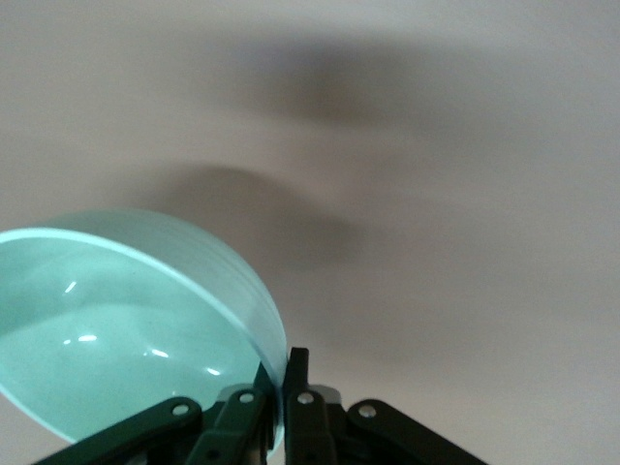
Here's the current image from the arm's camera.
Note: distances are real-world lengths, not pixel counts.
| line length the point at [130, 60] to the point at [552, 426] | 39 centimeters |
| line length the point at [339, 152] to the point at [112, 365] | 16 centimeters |
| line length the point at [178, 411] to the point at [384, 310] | 17 centimeters |
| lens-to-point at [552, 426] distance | 30 centimeters |
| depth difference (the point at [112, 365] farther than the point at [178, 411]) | 7 centimeters |
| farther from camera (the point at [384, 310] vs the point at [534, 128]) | the point at [384, 310] |
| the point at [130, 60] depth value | 19 centimeters |
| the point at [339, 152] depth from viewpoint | 20 centimeters |
